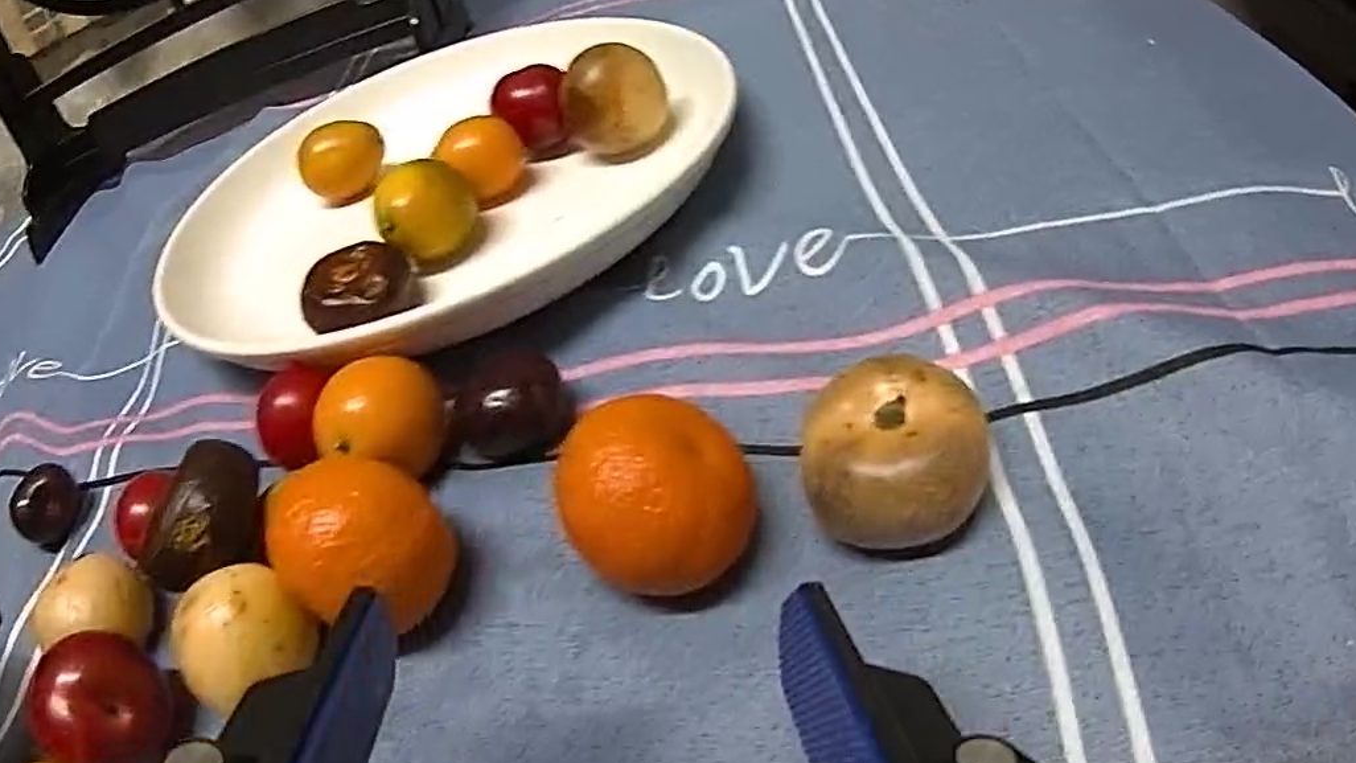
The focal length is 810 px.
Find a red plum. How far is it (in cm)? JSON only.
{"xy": [99, 705], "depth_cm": 15.9}
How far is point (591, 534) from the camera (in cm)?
16.3
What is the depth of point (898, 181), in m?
0.255
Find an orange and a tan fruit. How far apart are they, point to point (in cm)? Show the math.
Orange: at (656, 493), depth: about 15.8 cm
Tan fruit: at (891, 448), depth: about 15.6 cm
Gap in the image plane: about 4.8 cm
Depth gap = 15.8 - 15.6 = 0.2 cm
Total distance = sqrt(gap in the image plane^2 + depth gap^2) = sqrt(4.8^2 + 0.2^2) = 4.8 cm
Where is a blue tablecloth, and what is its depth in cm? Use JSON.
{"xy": [1196, 537], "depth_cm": 13.7}
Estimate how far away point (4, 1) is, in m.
0.980
